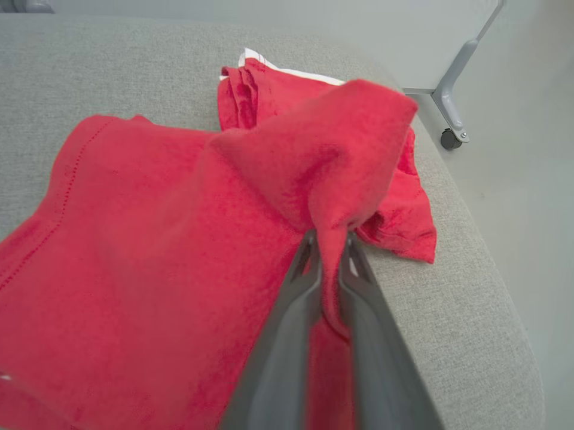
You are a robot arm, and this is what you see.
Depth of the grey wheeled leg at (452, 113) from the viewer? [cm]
Roughly 83.6 cm.
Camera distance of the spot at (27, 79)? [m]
Its depth is about 0.242 m.
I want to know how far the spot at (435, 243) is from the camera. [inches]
I'd say 9.1 in.
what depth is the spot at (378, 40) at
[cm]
Looks like 69.2 cm.
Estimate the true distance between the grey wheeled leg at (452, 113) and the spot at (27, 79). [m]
Roughly 0.938 m in a straight line.
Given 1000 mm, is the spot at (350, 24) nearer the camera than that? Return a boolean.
True
